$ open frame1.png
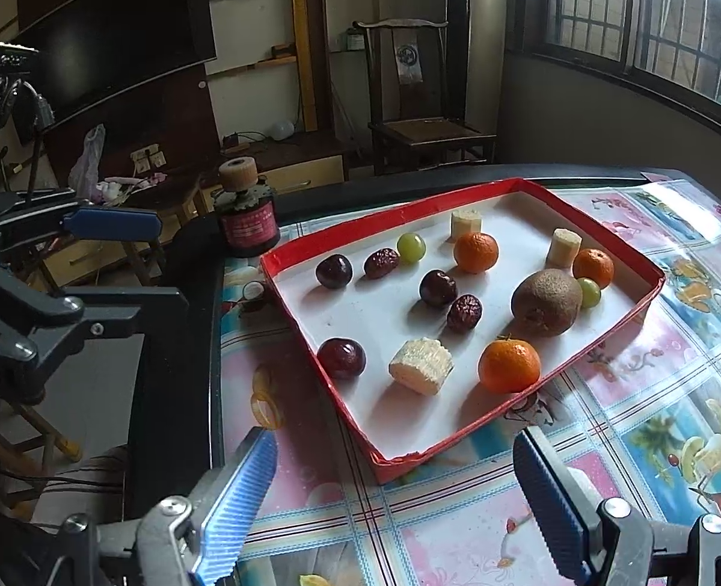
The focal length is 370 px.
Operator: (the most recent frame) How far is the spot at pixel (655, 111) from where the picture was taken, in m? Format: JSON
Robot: {"result_m": 0.970}
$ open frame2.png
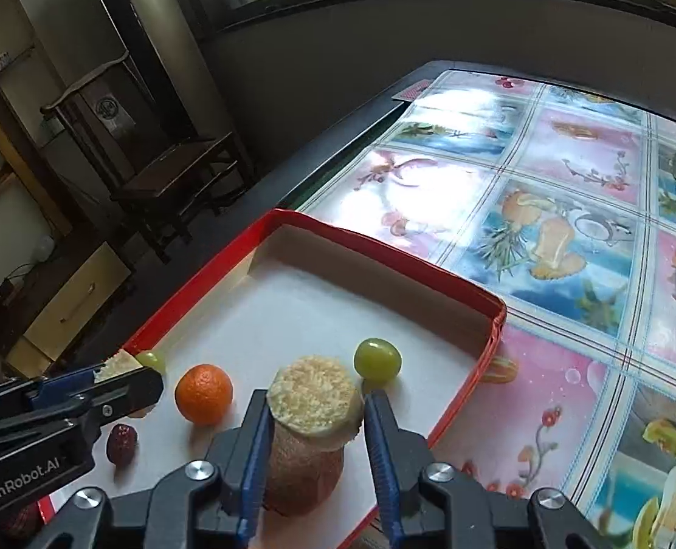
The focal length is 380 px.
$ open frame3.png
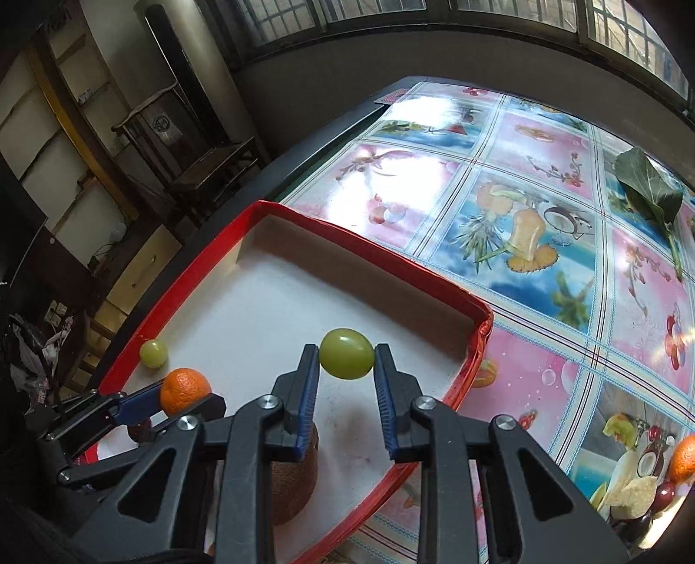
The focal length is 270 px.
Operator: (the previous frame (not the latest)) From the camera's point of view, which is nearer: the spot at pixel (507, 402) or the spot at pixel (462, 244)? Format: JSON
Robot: {"result": "spot at pixel (507, 402)"}
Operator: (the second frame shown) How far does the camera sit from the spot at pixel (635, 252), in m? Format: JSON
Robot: {"result_m": 0.217}
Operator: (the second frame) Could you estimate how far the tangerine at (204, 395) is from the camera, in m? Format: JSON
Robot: {"result_m": 0.194}
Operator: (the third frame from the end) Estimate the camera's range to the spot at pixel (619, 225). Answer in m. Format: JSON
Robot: {"result_m": 0.359}
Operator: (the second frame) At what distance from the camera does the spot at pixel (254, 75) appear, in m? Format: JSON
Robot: {"result_m": 1.597}
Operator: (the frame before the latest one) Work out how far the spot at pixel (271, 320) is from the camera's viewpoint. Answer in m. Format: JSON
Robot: {"result_m": 0.258}
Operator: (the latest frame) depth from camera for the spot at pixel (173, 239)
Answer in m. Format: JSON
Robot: {"result_m": 1.359}
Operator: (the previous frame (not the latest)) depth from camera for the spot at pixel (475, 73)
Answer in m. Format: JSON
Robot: {"result_m": 0.454}
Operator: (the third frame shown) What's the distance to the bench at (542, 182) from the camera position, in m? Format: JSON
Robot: {"result_m": 0.189}
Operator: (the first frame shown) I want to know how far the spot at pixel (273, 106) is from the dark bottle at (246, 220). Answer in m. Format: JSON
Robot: {"result_m": 1.854}
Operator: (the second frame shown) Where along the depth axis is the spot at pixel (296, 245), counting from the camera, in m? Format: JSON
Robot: {"result_m": 0.294}
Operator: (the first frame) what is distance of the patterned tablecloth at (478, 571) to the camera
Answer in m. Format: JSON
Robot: {"result_m": 0.134}
